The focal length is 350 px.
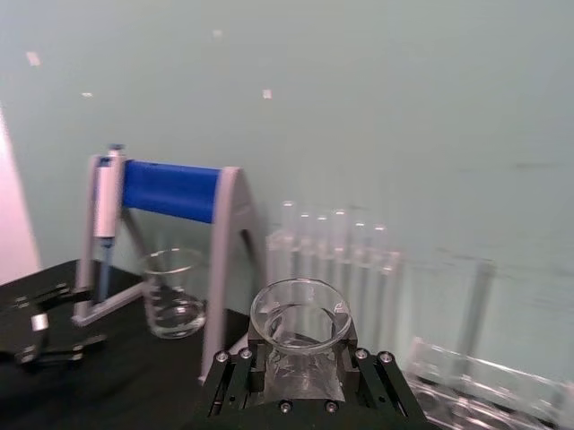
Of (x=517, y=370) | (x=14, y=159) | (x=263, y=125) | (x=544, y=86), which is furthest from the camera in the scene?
(x=14, y=159)

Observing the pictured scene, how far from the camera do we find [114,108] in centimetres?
65.1

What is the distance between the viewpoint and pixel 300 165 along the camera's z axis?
1.563ft

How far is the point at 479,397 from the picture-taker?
0.416 meters

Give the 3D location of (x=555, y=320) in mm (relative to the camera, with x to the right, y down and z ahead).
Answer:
(281, 110, 364)

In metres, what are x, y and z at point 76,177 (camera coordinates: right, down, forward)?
(-0.466, -0.084, 0.784)

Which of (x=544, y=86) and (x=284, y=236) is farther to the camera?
(x=284, y=236)

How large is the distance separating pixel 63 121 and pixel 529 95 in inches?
32.58

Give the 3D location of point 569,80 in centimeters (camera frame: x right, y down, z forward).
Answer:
(25.0, -11.9, 30.8)

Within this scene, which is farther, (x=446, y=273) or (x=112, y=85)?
(x=112, y=85)

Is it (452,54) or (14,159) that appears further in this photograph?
(14,159)

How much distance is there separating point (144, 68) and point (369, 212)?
438mm

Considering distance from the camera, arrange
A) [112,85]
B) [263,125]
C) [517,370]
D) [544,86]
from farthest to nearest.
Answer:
[112,85] → [263,125] → [517,370] → [544,86]

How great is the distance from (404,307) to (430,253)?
0.085m

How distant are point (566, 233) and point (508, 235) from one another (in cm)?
4.7

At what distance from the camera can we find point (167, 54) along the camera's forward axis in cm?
54.7

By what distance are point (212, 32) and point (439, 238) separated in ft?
1.343

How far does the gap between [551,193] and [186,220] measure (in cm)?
52.6

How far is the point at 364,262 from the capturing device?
1.304 feet

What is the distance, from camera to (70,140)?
2.486 ft

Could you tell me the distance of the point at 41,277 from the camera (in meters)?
0.728

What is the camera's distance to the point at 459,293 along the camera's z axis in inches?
16.07

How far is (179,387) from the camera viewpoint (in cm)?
45.0
